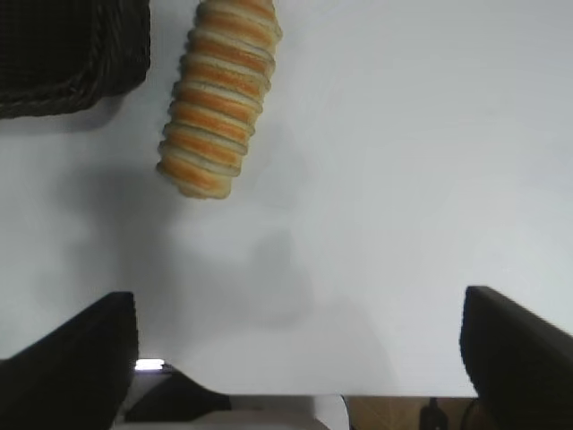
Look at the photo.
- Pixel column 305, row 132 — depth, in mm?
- Around 324 mm.
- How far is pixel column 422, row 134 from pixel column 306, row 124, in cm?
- Straight line: 7.9 cm.
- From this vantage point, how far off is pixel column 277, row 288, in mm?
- 304 mm, roughly.
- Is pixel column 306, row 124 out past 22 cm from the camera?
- Yes
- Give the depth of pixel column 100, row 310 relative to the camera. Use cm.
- Looks like 10.7 cm.
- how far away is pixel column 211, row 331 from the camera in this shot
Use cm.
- Approximately 30.5 cm.
